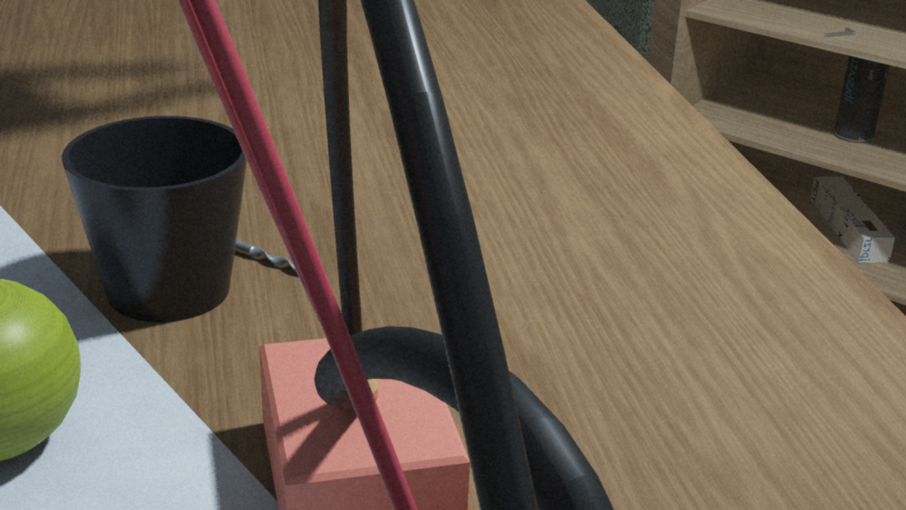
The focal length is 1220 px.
Is pixel 462,298 or is pixel 606,409 the farther one from the camera?
pixel 606,409
Find the depth of pixel 178,192. Report lengths in inches. Just the number.
21.8
closer to camera: pixel 886,65 or the cup near 163,227?
cup near 163,227
What distance separates pixel 167,158 from the camera, in inches? Just the number.
24.7
